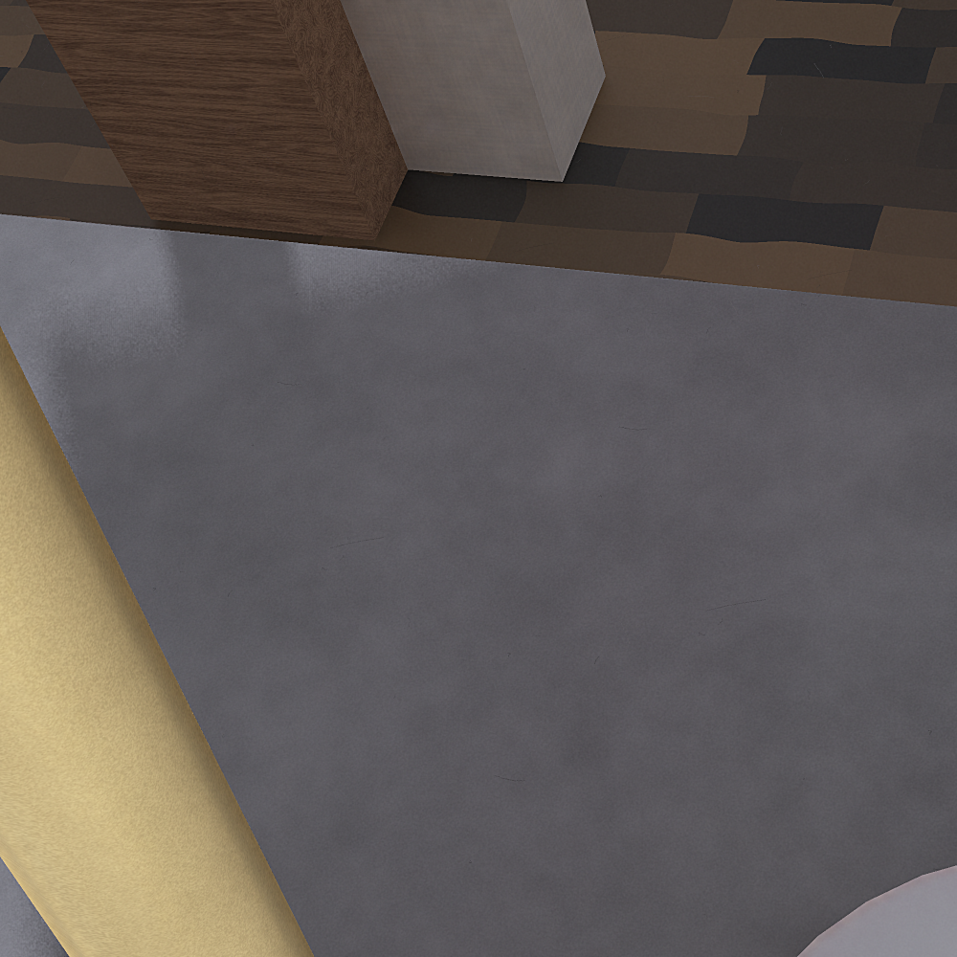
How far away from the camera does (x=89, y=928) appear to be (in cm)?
32.3

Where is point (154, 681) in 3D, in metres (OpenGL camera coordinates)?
(-0.052, -0.033, -0.299)

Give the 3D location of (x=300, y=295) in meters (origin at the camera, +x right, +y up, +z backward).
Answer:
(-0.077, 0.080, -0.812)

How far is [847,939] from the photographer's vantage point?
1.869 ft

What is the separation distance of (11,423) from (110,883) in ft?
0.314

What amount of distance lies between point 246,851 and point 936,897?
0.300 m

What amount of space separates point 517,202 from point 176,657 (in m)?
1.402

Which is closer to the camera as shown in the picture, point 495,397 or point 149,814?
point 149,814

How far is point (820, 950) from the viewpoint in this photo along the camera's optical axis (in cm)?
56.9

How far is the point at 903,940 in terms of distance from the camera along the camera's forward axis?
568 millimetres

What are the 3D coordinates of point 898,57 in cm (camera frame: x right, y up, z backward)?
(45.8, 45.9, -204.0)

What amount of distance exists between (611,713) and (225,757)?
14.4cm

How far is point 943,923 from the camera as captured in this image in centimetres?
56.9

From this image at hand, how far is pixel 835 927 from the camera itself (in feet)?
1.875

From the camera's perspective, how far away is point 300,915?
0.642 meters

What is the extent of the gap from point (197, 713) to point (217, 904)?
1.229 feet

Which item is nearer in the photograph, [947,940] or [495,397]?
[947,940]

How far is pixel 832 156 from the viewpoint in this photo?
1.982m

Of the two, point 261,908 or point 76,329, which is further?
point 76,329

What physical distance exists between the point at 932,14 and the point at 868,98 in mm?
138

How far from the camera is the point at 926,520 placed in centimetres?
66.9

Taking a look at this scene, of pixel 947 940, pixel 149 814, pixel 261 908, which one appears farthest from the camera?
pixel 947 940

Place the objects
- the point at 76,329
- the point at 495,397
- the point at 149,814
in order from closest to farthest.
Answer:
the point at 149,814
the point at 495,397
the point at 76,329
